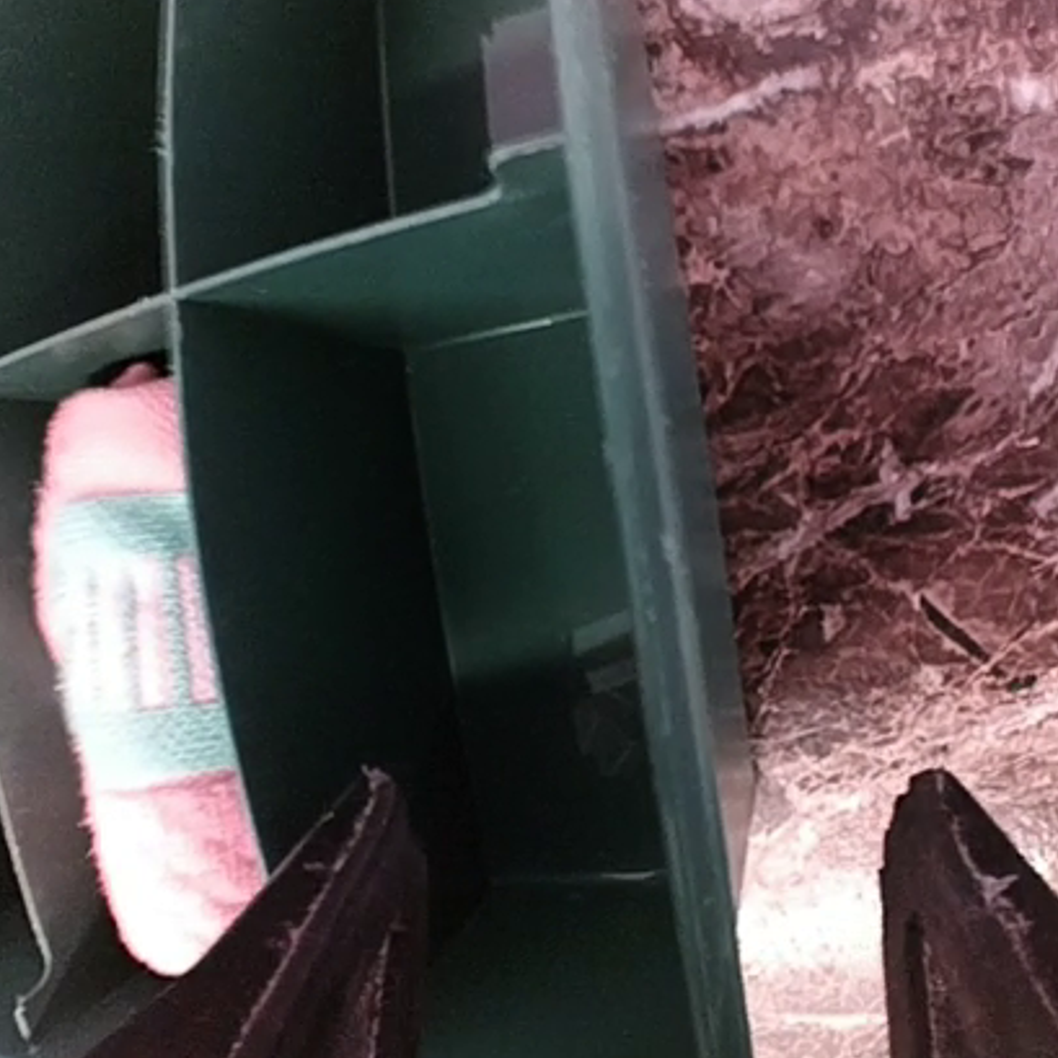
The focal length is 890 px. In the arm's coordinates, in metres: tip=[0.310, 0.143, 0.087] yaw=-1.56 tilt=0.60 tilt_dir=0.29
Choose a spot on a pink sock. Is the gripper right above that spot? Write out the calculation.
Pink sock: at (120, 598)
Spot straight below the gripper: (661, 814)
Gap right in the picture ≈ -0.085 m
Gap up in the picture ≈ 0.015 m
Picture right, in the arm's axes = (cos(yaw), sin(yaw)) = (cos(-1.56), sin(-1.56)) = (0.011, -1.000)
Picture up, in the arm's axes = (-sin(yaw), cos(yaw)) = (1.000, 0.011)
Move = gap right × picture right + gap up × picture up = -0.085 × (0.011, -1.000) + 0.015 × (1.000, 0.011) = (0.014, 0.085) m
Goal = tip + move = (0.310, 0.143) + (0.014, 0.085) = (0.324, 0.228) m
Length of the move = √(0.014² + 0.085²) = 0.086 m
Lined up (within 0.02 m)? 0.086 ≥ 0.02, so no
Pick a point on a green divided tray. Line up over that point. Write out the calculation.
Green divided tray: at (303, 135)
Spot straight below the gripper: (661, 814)
Gap right in the picture ≈ -0.069 m
Gap up in the picture ≈ 0.090 m
Picture right, in the arm's axes = (cos(yaw), sin(yaw)) = (cos(-1.56), sin(-1.56)) = (0.011, -1.000)
Picture up, in the arm's axes = (-sin(yaw), cos(yaw)) = (1.000, 0.011)
Move = gap right × picture right + gap up × picture up = -0.069 × (0.011, -1.000) + 0.090 × (1.000, 0.011) = (0.089, 0.070) m
Goal = tip + move = (0.310, 0.143) + (0.089, 0.070) = (0.399, 0.213) m
Length of the move = √(0.089² + 0.070²) = 0.113 m
Lined up to begin with (within 0.02 m)? 0.113 ≥ 0.02, so no
